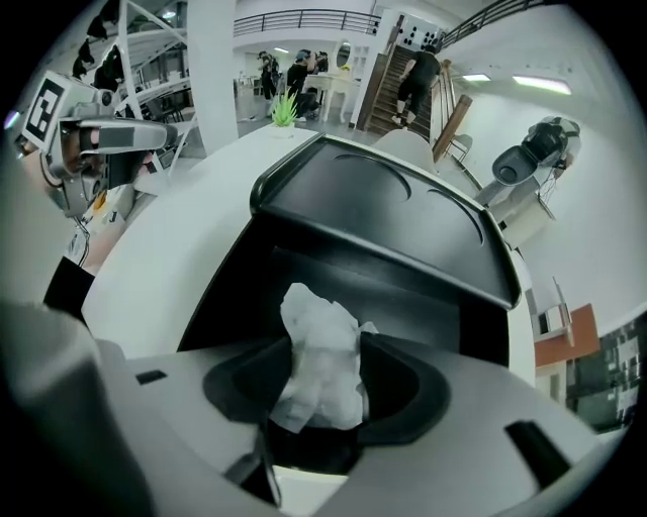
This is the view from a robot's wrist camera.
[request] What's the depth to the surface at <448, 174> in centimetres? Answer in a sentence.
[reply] The distance from the camera to the surface at <448, 174> is 211.6 centimetres.
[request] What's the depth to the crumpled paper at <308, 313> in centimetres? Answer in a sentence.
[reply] The distance from the camera to the crumpled paper at <308, 313> is 9.8 centimetres.
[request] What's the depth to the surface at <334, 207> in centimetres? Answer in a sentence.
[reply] The distance from the camera to the surface at <334, 207> is 10.1 centimetres.
